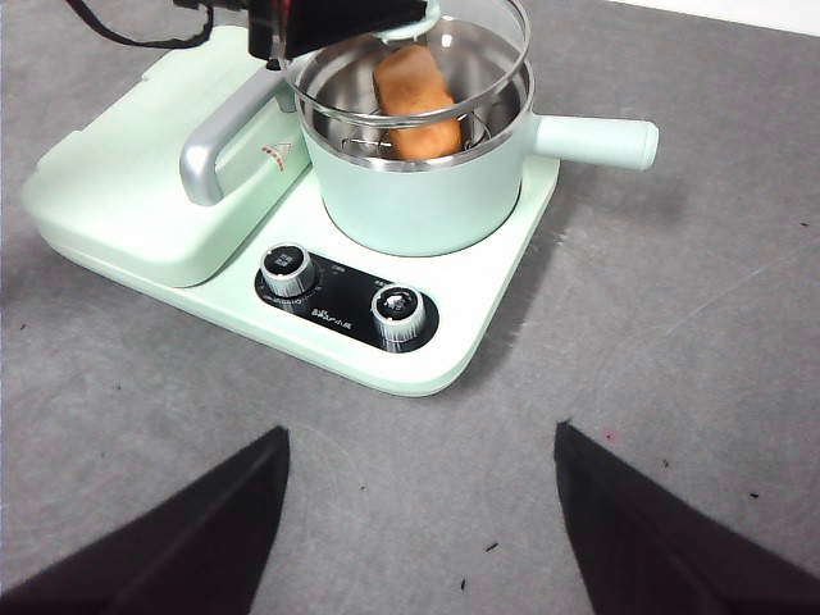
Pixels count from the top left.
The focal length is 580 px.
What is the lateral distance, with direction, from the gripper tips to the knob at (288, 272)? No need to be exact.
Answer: For the knob at (288, 272): 9 centimeters to the left.
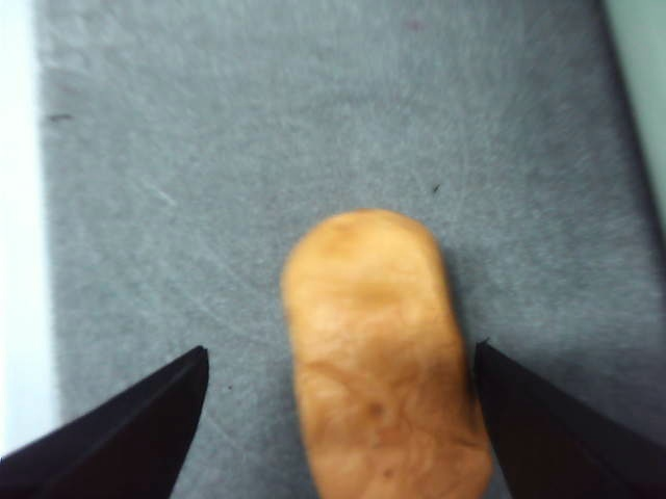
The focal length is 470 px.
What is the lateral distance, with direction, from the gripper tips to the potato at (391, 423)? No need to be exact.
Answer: For the potato at (391, 423): 1 centimeter to the right.
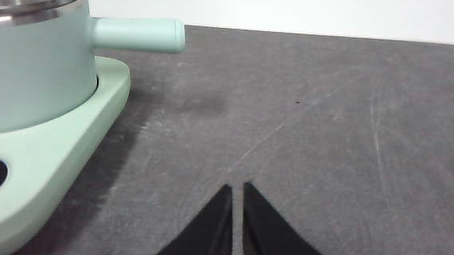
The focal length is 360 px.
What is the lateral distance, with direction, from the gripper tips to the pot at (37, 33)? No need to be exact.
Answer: For the pot at (37, 33): 14 centimeters to the left.
